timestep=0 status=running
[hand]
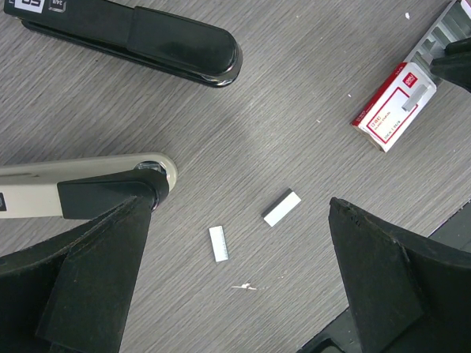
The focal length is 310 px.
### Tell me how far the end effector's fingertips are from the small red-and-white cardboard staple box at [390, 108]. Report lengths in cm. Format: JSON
{"answer_cm": 18.4}

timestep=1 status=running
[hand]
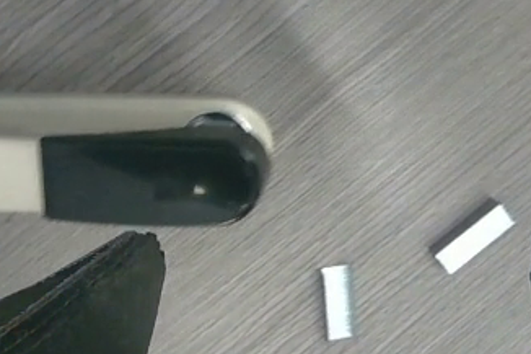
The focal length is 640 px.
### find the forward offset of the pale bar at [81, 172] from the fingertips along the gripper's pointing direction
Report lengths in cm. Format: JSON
{"answer_cm": 3.5}

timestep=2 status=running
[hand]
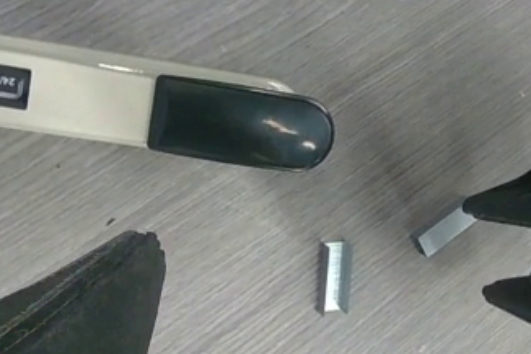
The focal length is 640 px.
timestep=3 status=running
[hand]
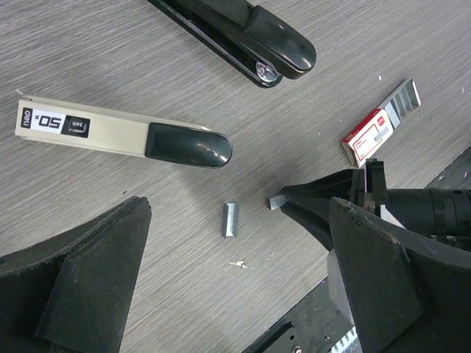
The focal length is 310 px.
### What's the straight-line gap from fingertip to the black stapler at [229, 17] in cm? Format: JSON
{"answer_cm": 14.8}

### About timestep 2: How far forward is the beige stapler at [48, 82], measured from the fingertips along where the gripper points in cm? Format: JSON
{"answer_cm": 6.8}

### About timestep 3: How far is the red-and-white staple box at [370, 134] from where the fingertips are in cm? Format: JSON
{"answer_cm": 27.7}

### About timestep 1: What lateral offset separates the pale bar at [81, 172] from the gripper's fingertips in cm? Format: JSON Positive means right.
{"right_cm": -7.6}

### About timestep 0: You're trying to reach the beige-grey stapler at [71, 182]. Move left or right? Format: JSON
{"answer": "left"}

